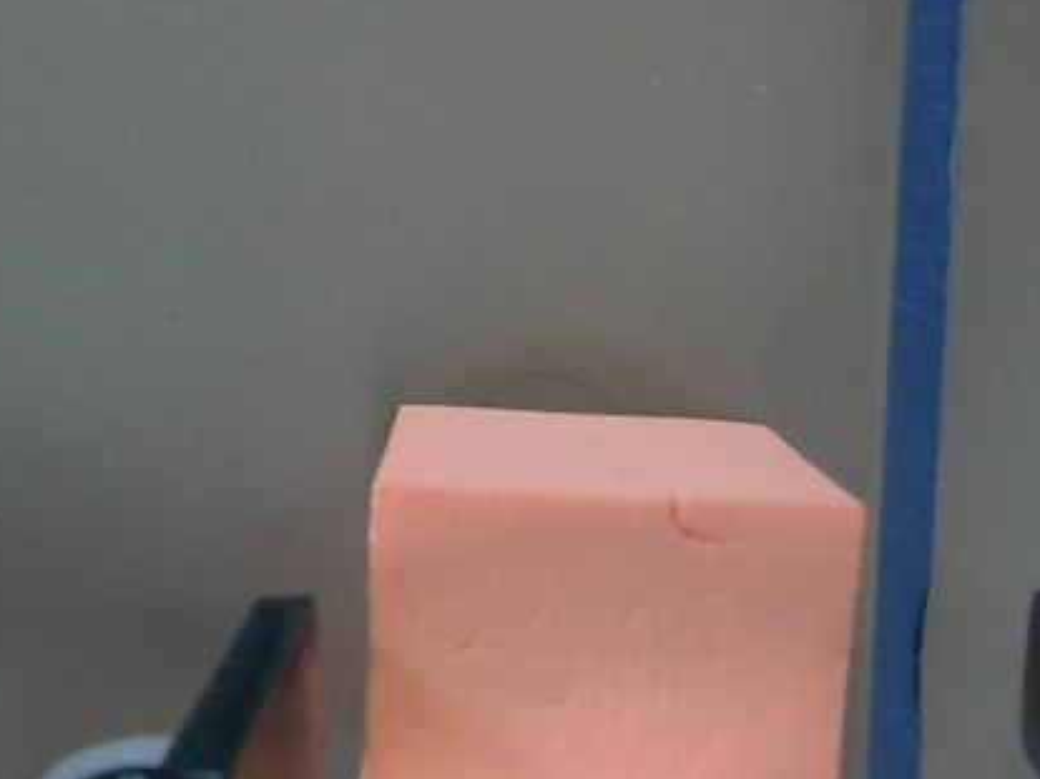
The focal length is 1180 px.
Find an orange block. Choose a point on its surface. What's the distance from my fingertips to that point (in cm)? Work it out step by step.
Where the fingertips would meet: at (670, 629), depth ≈ 15.9 cm
Orange block: at (611, 599), depth ≈ 14.1 cm
Ahead = object depth − fingertip depth = 14.1 − 15.9 = -1.8 cm
Right of the fingertips ≈ -0.8 cm
Down from the fingertips ≈ -0.8 cm
Straight-line distance = √(ahead² + right² + down²) = √((-1.8)² + (-0.8)² + (-0.8)²) = 2.1 cm
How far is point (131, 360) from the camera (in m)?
0.192
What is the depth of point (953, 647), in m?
0.209
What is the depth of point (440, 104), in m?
0.191
